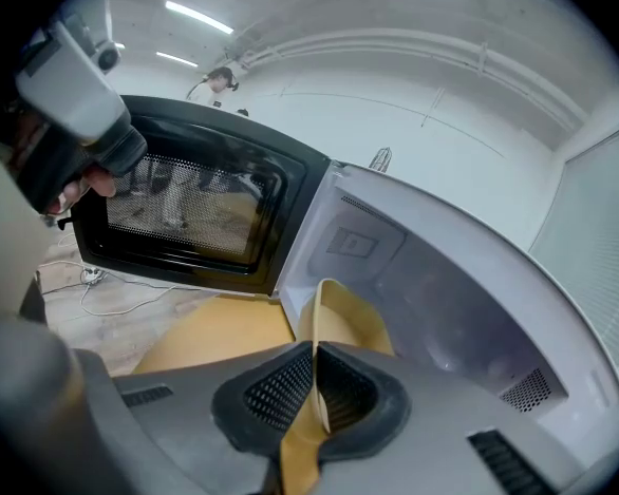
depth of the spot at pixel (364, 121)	151.2 cm.
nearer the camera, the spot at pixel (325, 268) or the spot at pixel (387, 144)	The spot at pixel (325, 268).
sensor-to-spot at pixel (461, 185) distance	101.8 cm.
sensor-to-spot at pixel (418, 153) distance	122.7 cm.
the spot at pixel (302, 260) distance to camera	24.0 cm.
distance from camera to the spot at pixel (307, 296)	26.4 cm.
